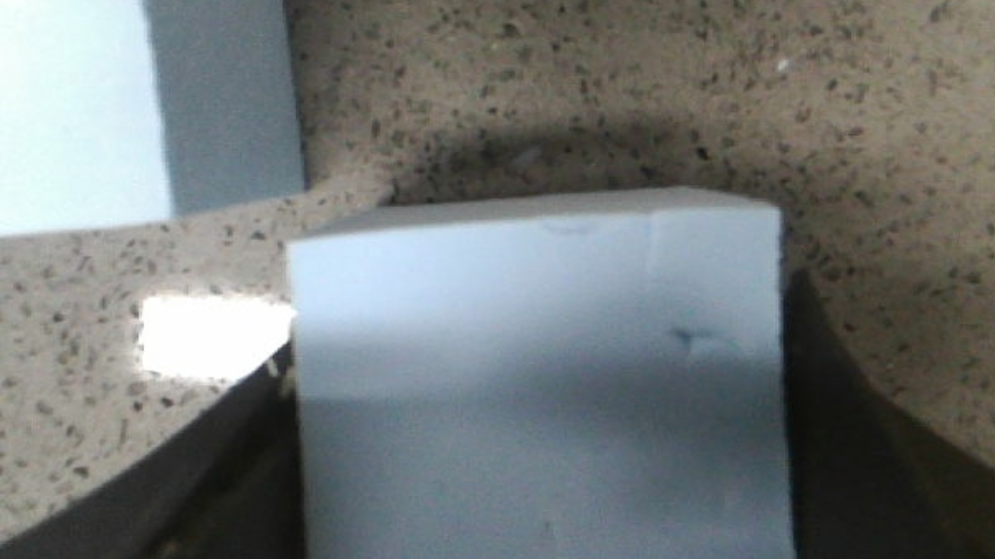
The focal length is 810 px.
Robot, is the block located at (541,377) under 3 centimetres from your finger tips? Yes
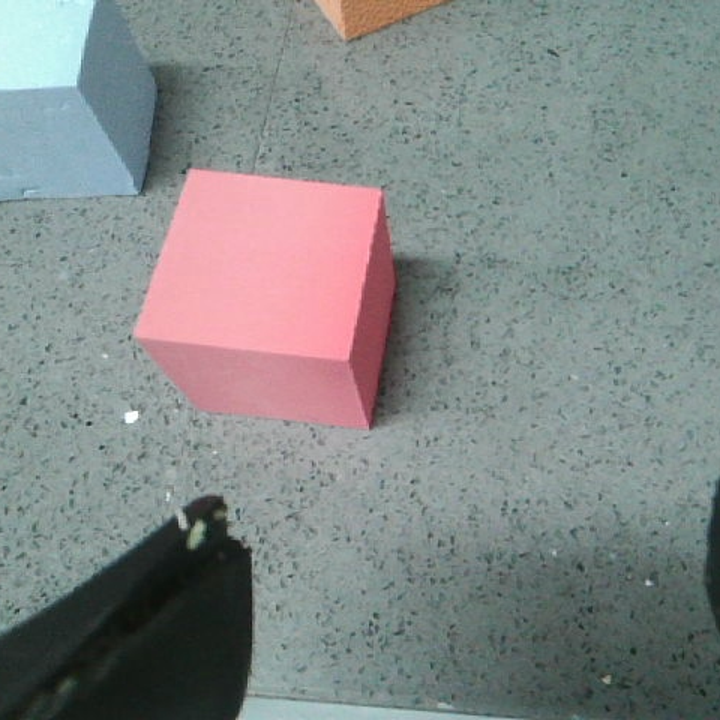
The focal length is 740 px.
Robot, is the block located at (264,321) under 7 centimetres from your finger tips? No
